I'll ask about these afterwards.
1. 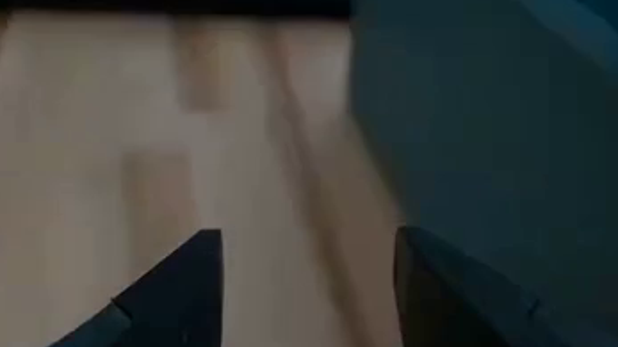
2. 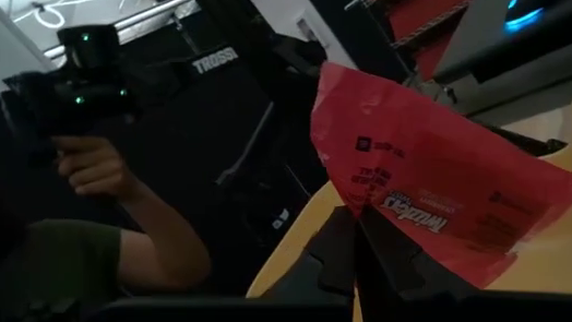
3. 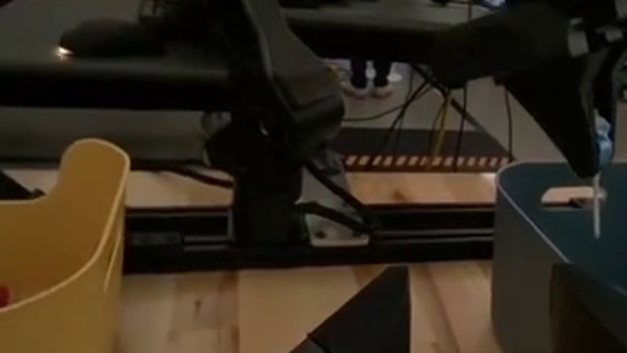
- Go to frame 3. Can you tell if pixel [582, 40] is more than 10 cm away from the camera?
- yes
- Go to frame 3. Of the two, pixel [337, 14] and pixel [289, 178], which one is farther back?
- It's pixel [337, 14].
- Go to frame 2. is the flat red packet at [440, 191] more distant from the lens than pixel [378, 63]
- no
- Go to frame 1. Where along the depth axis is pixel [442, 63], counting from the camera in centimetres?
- It's about 20.3 cm away.
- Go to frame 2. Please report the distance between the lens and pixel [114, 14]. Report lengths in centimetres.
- Roughly 385.5 cm from the viewpoint.
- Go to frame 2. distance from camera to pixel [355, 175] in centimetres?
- About 10.2 cm from the camera.
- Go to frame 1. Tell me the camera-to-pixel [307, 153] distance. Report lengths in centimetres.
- It's about 27.8 cm away.
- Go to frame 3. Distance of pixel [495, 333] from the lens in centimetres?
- About 39.7 cm.
